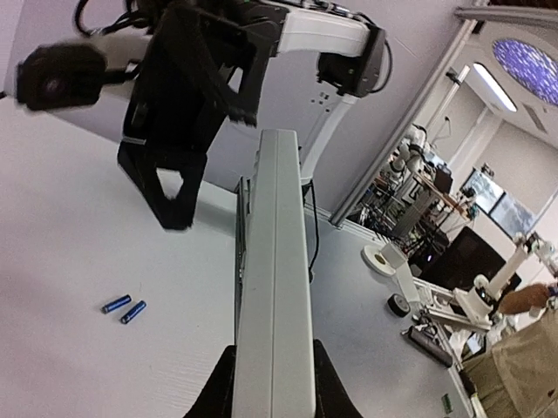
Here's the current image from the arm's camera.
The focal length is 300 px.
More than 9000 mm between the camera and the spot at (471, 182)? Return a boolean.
False
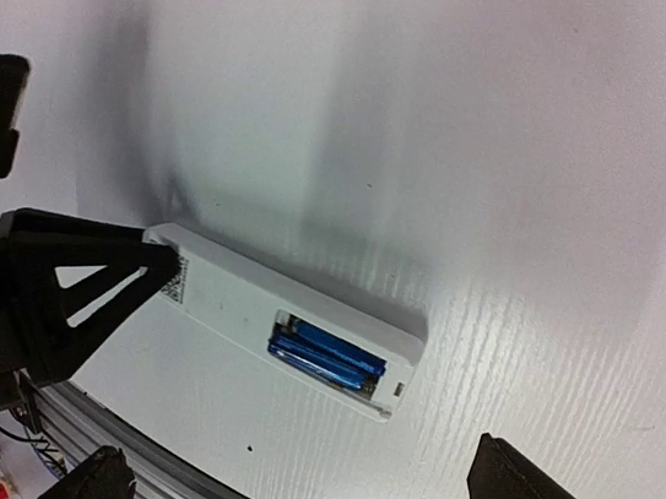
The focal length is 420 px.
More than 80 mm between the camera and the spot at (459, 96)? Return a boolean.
True
